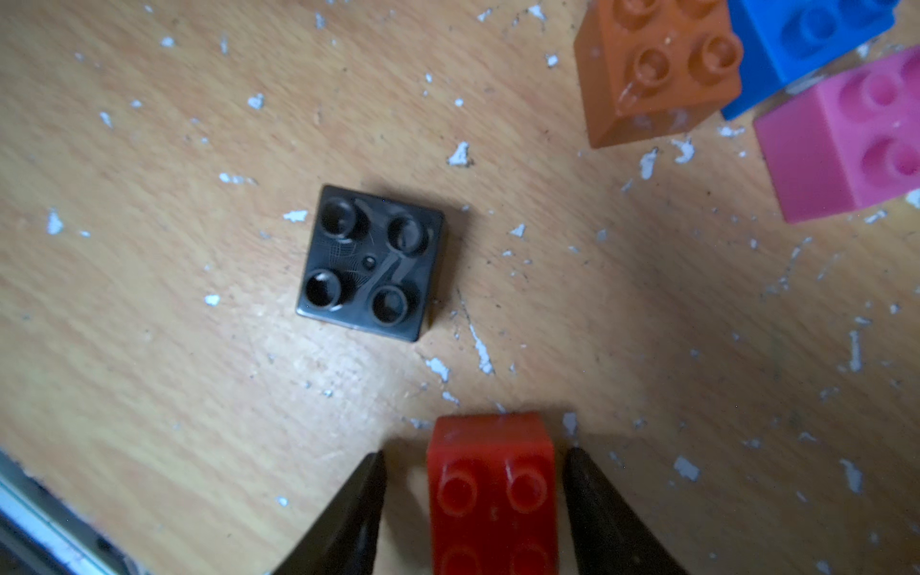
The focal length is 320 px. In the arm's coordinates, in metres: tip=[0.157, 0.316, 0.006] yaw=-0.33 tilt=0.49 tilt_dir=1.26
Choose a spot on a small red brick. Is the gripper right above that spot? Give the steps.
Small red brick: at (490, 498)
Spot straight below the gripper: (466, 468)
Offset right in the image ≈ 0.006 m
Offset up in the image ≈ 0.002 m
Image right, in the arm's axes = (cos(yaw), sin(yaw)) = (cos(-0.33), sin(-0.33)) = (0.946, -0.324)
Image up, in the arm's axes = (-sin(yaw), cos(yaw)) = (0.324, 0.946)
Move = offset right × image right + offset up × image up = 0.006 × (0.946, -0.324) + 0.002 × (0.324, 0.946) = (0.006, 0.000) m
Target = tip + move = (0.157, 0.316) + (0.006, 0.000) = (0.163, 0.316) m
Distance to move = √(0.006² + 0.000²) = 0.006 m
Lined up (within 0.02 m)? 0.006 < 0.02, so yes
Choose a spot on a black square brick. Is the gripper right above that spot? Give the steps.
Black square brick: at (371, 263)
Spot straight below the gripper: (466, 468)
Offset right in the image ≈ -0.024 m
Offset up in the image ≈ 0.055 m
Image right, in the arm's axes = (cos(yaw), sin(yaw)) = (cos(-0.33), sin(-0.33)) = (0.946, -0.324)
Image up, in the arm's axes = (-sin(yaw), cos(yaw)) = (0.324, 0.946)
Move = offset right × image right + offset up × image up = -0.024 × (0.946, -0.324) + 0.055 × (0.324, 0.946) = (-0.005, 0.060) m
Target = tip + move = (0.157, 0.316) + (-0.005, 0.060) = (0.152, 0.376) m
Distance to move = √((-0.005)² + 0.060²) = 0.060 m
Lined up (within 0.02 m)? 0.060 ≥ 0.02, so no
